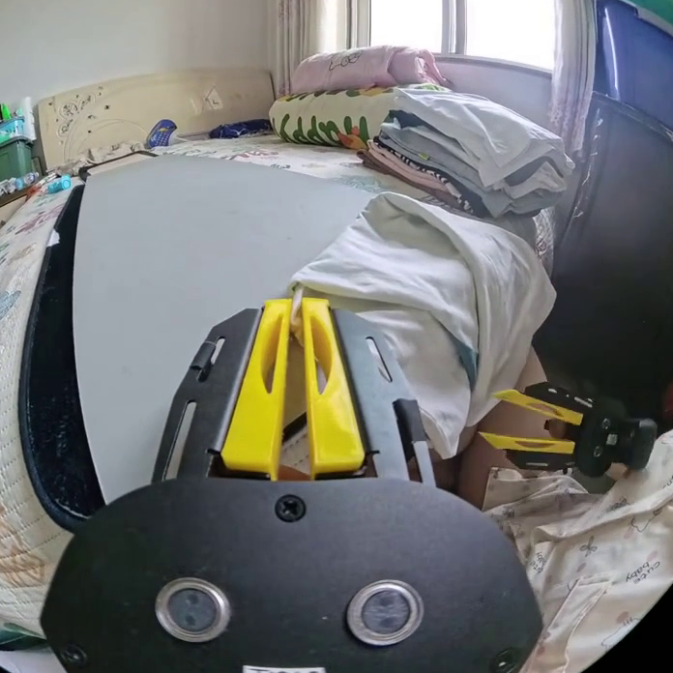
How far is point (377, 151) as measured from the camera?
4.125 feet

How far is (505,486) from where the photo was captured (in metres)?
0.786

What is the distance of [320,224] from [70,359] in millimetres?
564

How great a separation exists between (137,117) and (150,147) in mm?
565

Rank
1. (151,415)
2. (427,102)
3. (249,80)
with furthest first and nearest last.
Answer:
(249,80) > (427,102) > (151,415)

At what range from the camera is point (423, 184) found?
3.457 feet

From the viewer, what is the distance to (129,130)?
7.859 ft

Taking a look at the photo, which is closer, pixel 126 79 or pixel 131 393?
pixel 131 393

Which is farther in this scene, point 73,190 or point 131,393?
point 73,190

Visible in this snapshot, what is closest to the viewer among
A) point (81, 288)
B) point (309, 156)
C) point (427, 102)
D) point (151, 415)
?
point (151, 415)

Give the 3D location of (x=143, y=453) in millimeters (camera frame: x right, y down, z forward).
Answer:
(-193, 131, 228)

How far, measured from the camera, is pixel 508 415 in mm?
871

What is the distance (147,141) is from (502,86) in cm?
449.2

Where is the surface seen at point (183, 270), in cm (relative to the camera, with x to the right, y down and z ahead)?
(-27.8, -11.5, 43.6)

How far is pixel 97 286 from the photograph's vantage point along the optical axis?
39.7 cm

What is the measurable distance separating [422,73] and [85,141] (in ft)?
14.076

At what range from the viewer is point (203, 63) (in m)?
2.455

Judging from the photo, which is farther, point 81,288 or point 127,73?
point 127,73

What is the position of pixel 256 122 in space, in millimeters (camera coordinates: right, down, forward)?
(-1153, -3259, 3228)

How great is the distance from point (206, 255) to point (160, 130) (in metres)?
4.204

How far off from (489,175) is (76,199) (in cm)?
206.8

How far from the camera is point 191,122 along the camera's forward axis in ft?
9.653

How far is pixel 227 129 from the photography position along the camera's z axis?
2.918 meters
